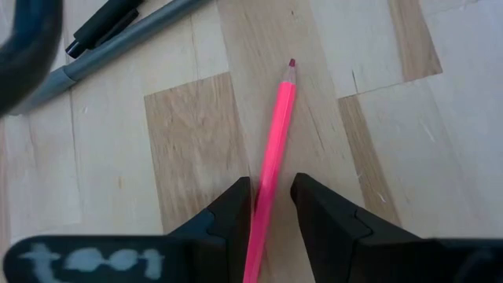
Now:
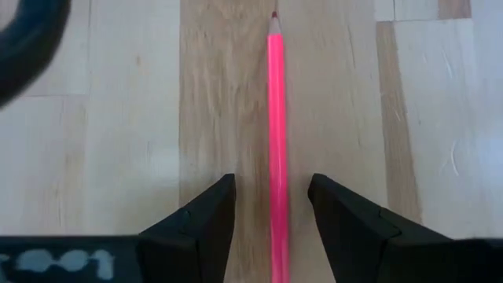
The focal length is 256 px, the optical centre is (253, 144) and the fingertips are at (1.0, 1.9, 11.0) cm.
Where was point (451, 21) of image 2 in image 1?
[419, 80]
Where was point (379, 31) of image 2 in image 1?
[342, 106]
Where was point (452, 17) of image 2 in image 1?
[420, 77]
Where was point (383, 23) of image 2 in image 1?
[346, 98]
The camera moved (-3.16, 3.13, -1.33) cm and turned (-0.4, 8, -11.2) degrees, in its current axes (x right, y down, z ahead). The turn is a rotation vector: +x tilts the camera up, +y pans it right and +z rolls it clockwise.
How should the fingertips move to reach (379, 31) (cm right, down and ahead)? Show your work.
Match in image 1: (342, 106)
Lens distortion: small
Without the rotation = (342, 106) rotated by (0.4, -8, 11.2) degrees = (309, 120)
Parallax in y = 120 - 31 = 89 px
Pixels from centre = 120 - 144 = -24 px
Depth = (focal length * move down - pixels from centre * move ahead) / parallax = (256 * 3.13 - (-24) * (-1.33)) / 89 = (801.28 - 31.92) / 89 = 769.36 / 89 = 8.6 cm
Right of the camera = (x - centre x) * depth / focal length = (379 - 253) * 8.6 / 256 = 4.2 cm
Down from the camera = (y - centre y) * depth / focal length = (31 - 144) * 8.6 / 256 = -3.8 cm
From the fingertips = (right, down, depth) - fingertips = (4.2, -3.8, 8.6) - (1.0, 1.9, 11.0) = (3.2, -5.7, -2.4) cm
Between the fingers? no
